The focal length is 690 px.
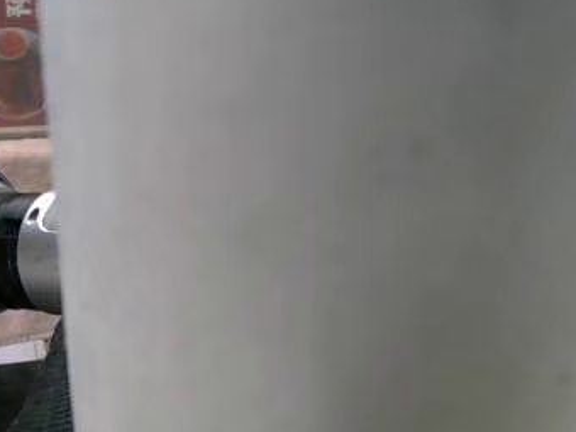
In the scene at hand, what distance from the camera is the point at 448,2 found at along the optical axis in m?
0.036

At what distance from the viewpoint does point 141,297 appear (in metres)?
0.045

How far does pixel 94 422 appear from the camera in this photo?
0.171 feet

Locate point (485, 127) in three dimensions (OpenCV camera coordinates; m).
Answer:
(0.010, -0.005, 0.038)

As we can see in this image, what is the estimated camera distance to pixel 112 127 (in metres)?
0.043

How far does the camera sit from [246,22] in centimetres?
3.7

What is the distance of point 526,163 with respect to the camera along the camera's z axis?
3.9cm

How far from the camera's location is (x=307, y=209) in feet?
0.128

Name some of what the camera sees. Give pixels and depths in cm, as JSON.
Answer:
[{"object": "leg", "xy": [366, 273], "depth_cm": 4.0}]

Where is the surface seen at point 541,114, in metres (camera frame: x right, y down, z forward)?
(0.013, -0.005, 0.038)

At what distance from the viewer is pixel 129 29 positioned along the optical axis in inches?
1.60

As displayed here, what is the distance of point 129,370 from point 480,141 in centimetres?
2.8
